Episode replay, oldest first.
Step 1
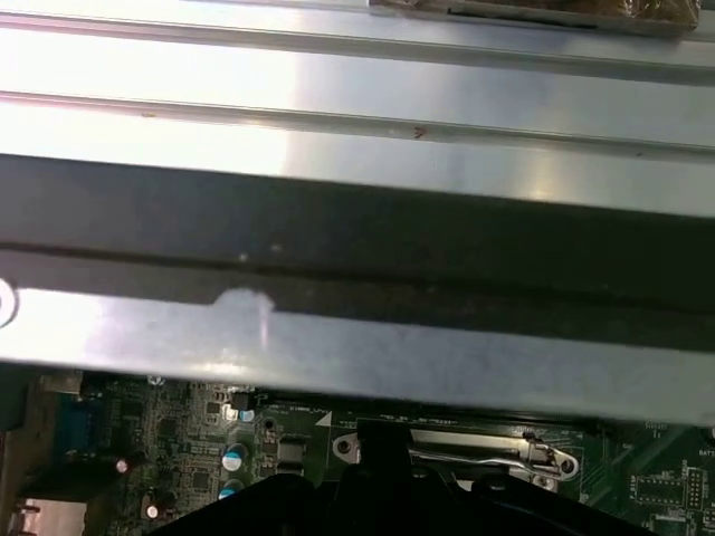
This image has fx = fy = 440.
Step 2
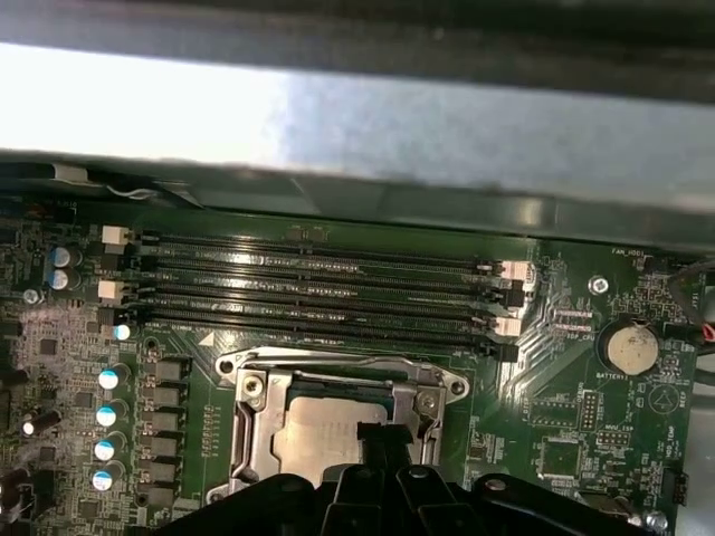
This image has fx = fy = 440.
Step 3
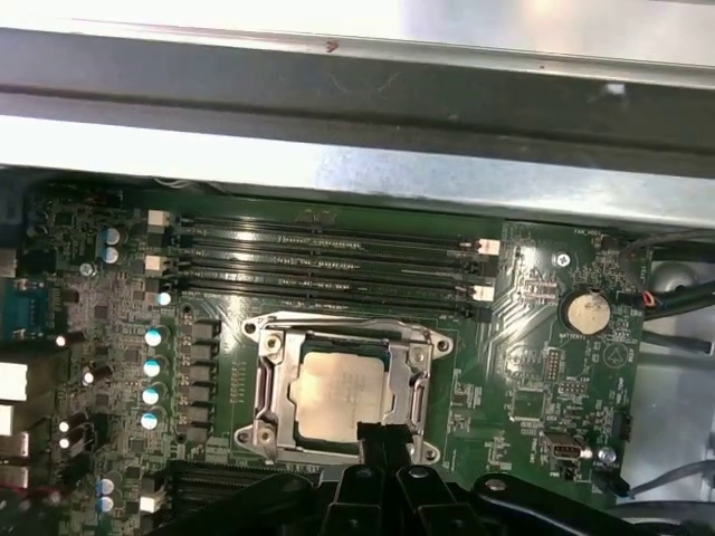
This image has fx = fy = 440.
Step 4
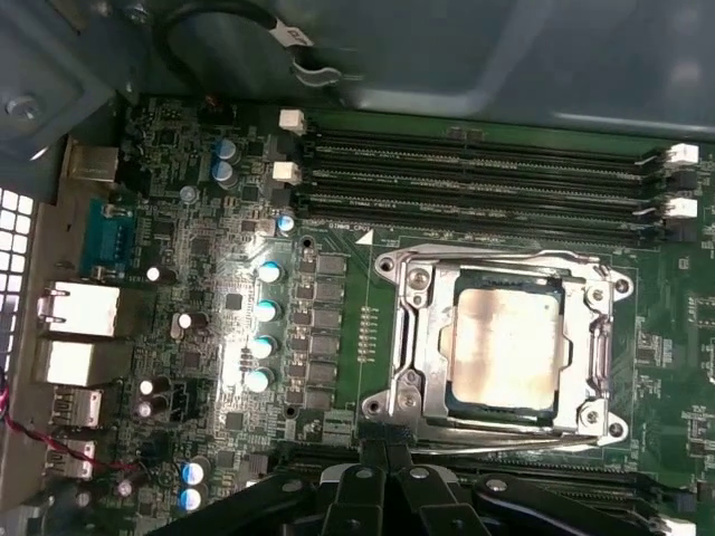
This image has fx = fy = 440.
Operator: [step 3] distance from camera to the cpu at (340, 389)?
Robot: Around 0.212 meters
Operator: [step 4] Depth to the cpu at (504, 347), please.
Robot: Around 0.168 meters
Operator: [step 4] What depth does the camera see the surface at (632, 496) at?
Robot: Around 0.166 meters
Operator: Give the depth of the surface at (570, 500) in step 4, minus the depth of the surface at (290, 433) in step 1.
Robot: -0.089 meters
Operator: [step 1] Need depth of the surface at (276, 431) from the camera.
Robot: Around 0.188 meters
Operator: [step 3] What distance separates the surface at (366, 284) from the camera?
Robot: Around 0.214 meters
